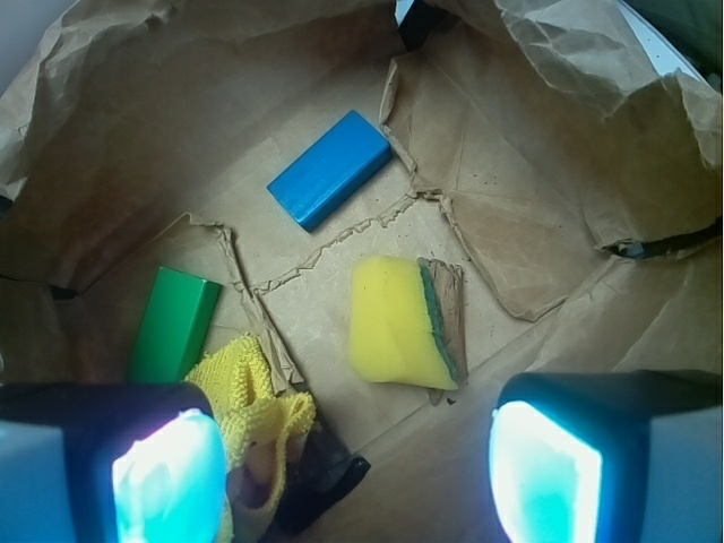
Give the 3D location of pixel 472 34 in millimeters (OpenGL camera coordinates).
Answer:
(63, 119, -177)

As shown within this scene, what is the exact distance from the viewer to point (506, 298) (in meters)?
0.175

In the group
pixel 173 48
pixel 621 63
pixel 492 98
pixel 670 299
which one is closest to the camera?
pixel 621 63

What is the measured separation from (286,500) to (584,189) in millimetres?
197

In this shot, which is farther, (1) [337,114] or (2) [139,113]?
(1) [337,114]

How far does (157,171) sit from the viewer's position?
195 millimetres

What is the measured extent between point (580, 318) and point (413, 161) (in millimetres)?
107

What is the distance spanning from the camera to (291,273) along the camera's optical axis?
7.68 inches

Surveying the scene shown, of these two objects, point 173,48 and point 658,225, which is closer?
point 658,225

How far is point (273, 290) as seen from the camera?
0.195 meters

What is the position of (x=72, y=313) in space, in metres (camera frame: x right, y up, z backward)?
(-0.148, -0.021, -0.195)

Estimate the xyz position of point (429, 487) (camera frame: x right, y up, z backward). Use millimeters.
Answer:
(38, -93, -161)

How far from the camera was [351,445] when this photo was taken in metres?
0.176

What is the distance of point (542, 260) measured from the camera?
176mm

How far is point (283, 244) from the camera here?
0.653 ft

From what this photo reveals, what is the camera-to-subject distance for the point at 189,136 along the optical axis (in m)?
0.194

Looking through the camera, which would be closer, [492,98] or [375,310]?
[375,310]

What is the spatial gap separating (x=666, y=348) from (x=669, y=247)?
44 mm

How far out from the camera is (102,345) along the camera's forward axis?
196mm

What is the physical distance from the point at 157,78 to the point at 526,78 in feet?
0.572

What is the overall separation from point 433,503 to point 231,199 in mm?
181

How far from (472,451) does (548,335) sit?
2.47 inches

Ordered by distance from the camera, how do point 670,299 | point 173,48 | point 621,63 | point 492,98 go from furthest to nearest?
point 492,98
point 173,48
point 670,299
point 621,63
